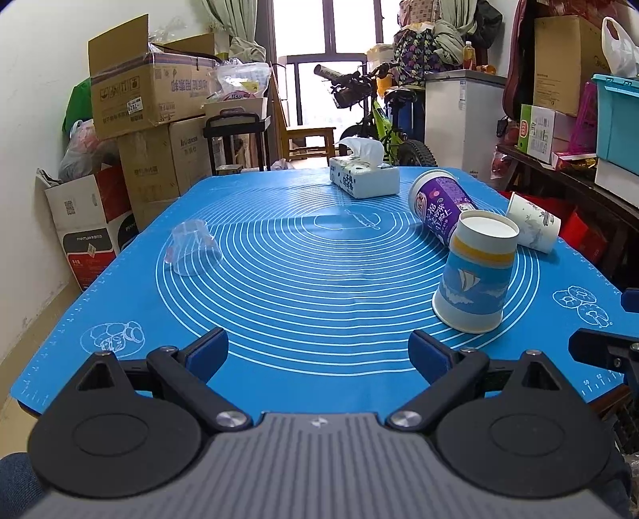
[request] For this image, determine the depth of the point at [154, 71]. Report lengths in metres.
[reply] 0.61m.
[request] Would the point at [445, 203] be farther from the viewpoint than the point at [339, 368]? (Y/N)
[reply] Y.
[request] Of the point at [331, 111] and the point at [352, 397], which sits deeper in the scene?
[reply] The point at [331, 111].
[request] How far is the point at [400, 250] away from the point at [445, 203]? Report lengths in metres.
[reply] 0.08m.
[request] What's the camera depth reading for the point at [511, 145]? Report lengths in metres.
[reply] 1.12m.
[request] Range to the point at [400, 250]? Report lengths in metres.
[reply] 0.34m.
